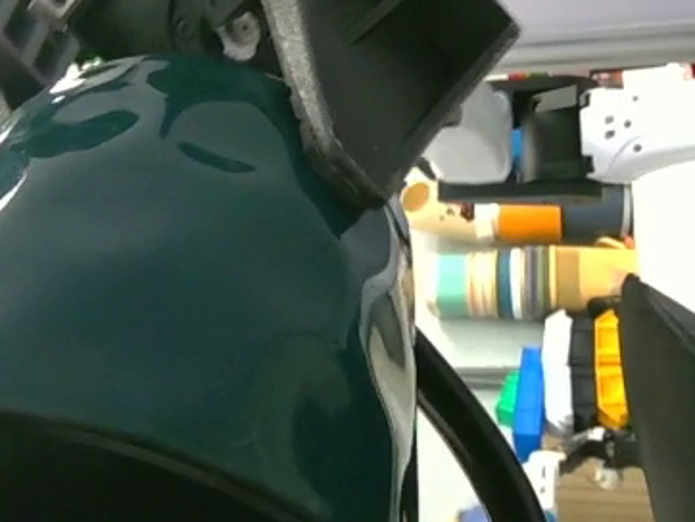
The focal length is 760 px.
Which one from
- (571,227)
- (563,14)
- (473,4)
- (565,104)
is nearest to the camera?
(473,4)

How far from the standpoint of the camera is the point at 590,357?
224.1 cm

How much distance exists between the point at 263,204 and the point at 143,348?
3.1 centimetres

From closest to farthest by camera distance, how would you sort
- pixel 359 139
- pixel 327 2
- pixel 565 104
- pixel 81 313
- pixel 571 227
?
pixel 81 313
pixel 359 139
pixel 327 2
pixel 565 104
pixel 571 227

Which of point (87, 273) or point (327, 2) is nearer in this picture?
point (87, 273)

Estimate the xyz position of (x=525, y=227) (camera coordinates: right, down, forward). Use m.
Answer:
(0.651, -0.123, 2.713)

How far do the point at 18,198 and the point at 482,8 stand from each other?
111 mm

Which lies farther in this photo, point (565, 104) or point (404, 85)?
point (565, 104)

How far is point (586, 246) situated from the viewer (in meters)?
2.66

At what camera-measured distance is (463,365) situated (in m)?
2.69

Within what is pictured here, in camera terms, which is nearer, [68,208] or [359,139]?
[68,208]

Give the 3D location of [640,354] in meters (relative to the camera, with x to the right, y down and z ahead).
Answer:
(0.049, 0.016, 0.124)

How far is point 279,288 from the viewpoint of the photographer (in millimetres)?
94

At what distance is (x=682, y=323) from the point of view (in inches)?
4.28

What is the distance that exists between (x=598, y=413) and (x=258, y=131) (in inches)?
88.97

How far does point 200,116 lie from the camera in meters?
0.11

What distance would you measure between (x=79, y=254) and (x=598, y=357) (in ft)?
7.56

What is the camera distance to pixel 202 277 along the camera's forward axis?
0.09 meters

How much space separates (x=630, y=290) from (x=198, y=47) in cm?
13.4

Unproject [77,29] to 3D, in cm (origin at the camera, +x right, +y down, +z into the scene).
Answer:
(-7.6, -6.6, 21.9)

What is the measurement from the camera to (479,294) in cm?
264.9

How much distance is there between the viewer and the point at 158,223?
9.3cm

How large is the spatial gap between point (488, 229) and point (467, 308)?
30.4 centimetres
